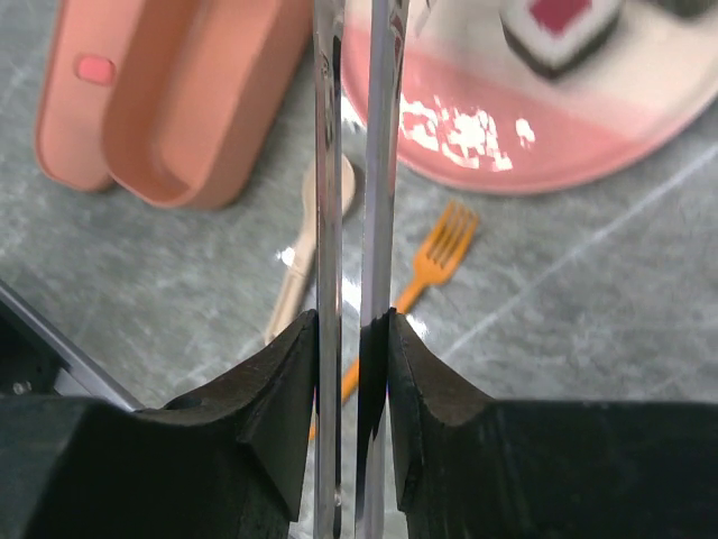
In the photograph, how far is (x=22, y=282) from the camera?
15.47 inches

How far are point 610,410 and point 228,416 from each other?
5.0 centimetres

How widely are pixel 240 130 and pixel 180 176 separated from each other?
0.08m

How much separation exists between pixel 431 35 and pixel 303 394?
21.5 centimetres

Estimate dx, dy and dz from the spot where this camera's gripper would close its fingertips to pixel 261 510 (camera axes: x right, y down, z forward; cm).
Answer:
(-1.2, 2.2, -7.6)

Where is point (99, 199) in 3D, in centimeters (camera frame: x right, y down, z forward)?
(-21.7, -5.4, 35.4)

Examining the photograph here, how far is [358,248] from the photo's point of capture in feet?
0.89

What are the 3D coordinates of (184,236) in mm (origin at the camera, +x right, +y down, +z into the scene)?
(-134, -22, 322)

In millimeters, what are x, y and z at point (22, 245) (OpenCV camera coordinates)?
(-310, -19, 392)

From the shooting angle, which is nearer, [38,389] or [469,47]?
[469,47]

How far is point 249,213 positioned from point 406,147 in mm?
119

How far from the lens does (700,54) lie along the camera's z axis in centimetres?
19.7

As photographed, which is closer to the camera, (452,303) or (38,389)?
(452,303)

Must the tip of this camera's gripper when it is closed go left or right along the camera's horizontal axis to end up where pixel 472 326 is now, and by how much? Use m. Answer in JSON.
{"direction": "right", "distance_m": 0.064}

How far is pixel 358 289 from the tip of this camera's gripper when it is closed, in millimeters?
121

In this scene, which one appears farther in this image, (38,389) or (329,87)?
(38,389)

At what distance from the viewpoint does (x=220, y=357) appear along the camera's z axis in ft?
1.02

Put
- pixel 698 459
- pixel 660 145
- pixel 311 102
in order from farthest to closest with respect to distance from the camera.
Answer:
pixel 311 102 → pixel 660 145 → pixel 698 459

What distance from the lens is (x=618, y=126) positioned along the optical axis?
0.687ft

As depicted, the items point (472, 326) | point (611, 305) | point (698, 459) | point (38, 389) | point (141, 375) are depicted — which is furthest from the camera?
point (38, 389)

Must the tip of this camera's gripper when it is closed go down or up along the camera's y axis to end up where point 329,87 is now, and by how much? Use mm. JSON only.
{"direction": "up", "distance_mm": 77}

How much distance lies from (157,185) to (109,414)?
304 millimetres

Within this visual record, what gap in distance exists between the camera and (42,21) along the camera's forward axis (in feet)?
1.24

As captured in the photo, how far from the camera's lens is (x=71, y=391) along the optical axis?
37.0cm

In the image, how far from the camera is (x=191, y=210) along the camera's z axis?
1.047ft

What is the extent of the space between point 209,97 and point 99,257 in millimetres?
162

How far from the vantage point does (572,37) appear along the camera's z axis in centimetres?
19.5
